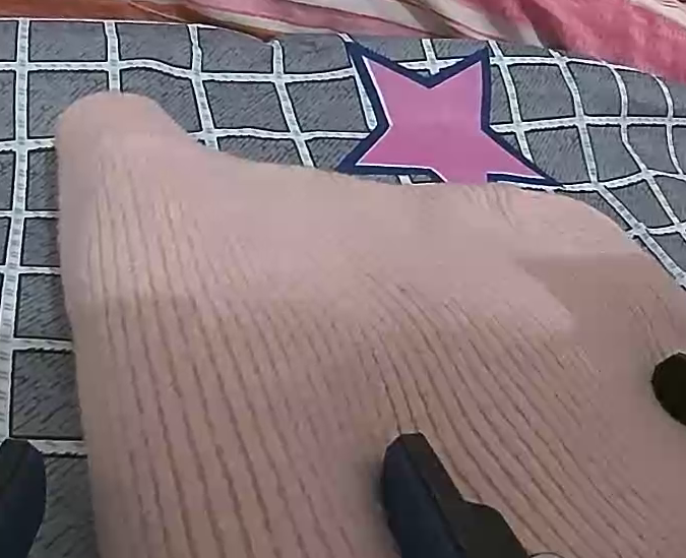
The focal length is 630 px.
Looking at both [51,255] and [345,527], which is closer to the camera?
[345,527]

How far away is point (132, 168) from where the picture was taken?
0.603ft

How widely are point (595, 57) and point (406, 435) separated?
335 millimetres

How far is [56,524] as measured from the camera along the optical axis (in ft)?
0.41

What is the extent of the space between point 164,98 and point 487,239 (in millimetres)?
157

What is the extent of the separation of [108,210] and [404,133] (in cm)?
18.3

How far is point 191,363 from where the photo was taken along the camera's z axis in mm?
127

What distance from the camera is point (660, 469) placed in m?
0.14

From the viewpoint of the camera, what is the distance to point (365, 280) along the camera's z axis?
0.554 ft

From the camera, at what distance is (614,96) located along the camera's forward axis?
0.35 m

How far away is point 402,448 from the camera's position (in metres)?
0.11

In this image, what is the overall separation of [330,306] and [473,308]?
1.63 inches

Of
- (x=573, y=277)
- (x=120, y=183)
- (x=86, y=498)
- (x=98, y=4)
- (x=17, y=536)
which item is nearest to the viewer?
(x=17, y=536)

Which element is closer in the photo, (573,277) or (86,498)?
(86,498)

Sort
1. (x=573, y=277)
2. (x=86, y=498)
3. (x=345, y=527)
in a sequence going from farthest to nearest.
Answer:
1. (x=573, y=277)
2. (x=86, y=498)
3. (x=345, y=527)

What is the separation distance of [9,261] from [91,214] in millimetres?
57

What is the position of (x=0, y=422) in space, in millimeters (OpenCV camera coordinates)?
(-88, 38, 142)

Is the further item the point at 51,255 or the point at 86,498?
the point at 51,255

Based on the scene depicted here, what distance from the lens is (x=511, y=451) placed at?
0.13 meters

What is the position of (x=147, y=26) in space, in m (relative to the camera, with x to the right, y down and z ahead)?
(-0.091, -0.125, 0.279)

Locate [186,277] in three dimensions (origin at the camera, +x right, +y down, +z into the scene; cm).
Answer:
(-3.8, 0.0, 14.9)

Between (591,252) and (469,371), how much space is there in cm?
9.9

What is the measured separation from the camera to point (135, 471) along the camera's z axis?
107 mm
